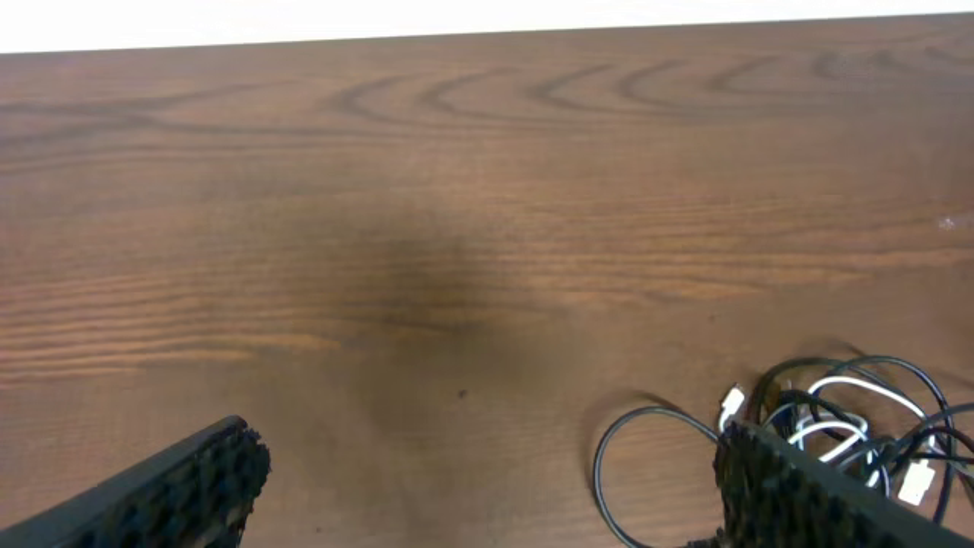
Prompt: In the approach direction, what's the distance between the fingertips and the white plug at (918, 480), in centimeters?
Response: 16.9 centimeters

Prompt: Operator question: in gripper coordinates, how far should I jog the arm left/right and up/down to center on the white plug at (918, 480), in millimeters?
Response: right 292 millimeters; down 201 millimeters

